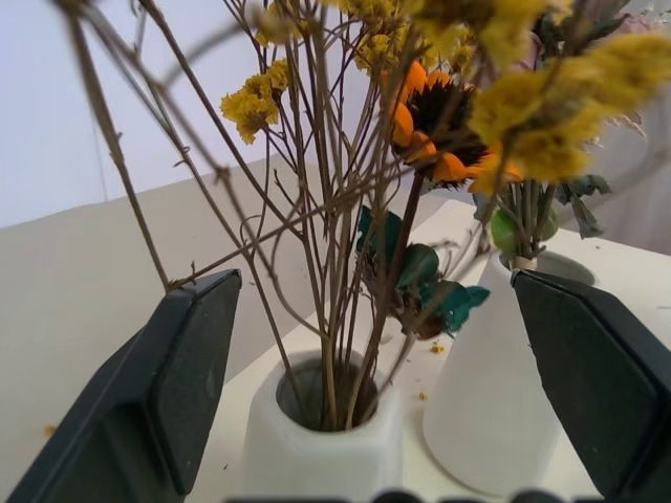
So how far away from us is the spot at pixel (603, 327) in this picture (cm)?

The camera is 7.0 centimeters from the spot at pixel (603, 327).

Looking at this photo, would you say the spot at pixel (597, 469) is nearer to the camera than the spot at pixel (311, 484)? (yes/no)

Yes

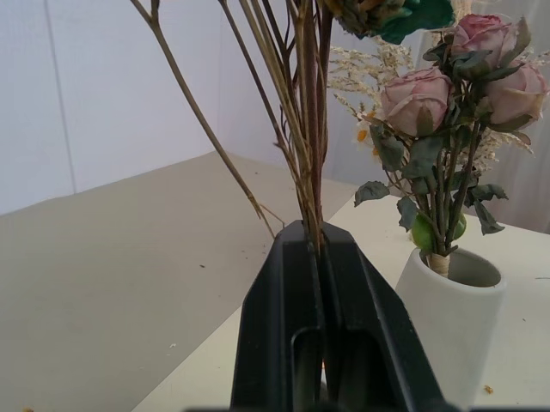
So how far away from us is the spot at pixel (416, 177) in this picture (cm)?

The camera is 22.1 centimeters from the spot at pixel (416, 177).

Looking at this photo, would you say the spot at pixel (424, 262) is nearer to the camera than the spot at pixel (217, 325)? (yes/no)

Yes

